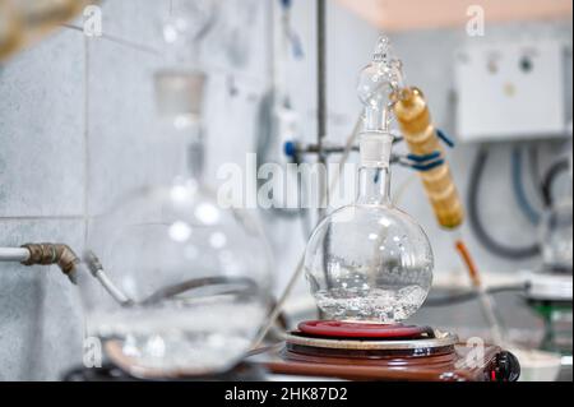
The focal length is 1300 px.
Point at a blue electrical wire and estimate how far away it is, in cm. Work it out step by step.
Location: (521, 188)
Edges: (514, 148), (532, 223)
Size in the image = sqrt((532 - 514)^2 + (223 - 148)^2) = 77 px
Real size ≈ 19.4 cm
Depth = focal length * real size / size in the image = 1300 * 19.4 / 77 = 327.5 cm
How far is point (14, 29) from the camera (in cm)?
125.9
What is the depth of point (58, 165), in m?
1.76
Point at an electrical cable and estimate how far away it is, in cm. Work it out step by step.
Location: (478, 221)
Edges: (475, 160), (509, 258)
Size in the image = sqrt((509 - 475)^2 + (258 - 160)^2) = 104 px
Real size ≈ 26.1 cm
Depth = focal length * real size / size in the image = 1300 * 26.1 / 104 = 326.2 cm
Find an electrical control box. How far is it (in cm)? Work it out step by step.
Location: (510, 91)
Edges: (458, 100), (564, 82)
Size in the image = sqrt((564 - 458)^2 + (100 - 82)^2) = 108 px
Real size ≈ 26.5 cm
Depth = focal length * real size / size in the image = 1300 * 26.5 / 108 = 319.0 cm
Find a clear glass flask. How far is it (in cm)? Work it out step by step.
Location: (371, 227)
Edges: (366, 319), (382, 41)
Size in the image = sqrt((382 - 366)^2 + (319 - 41)^2) = 278 px
Real size ≈ 32.7 cm
Depth = focal length * real size / size in the image = 1300 * 32.7 / 278 = 152.9 cm
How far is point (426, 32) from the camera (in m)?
3.28
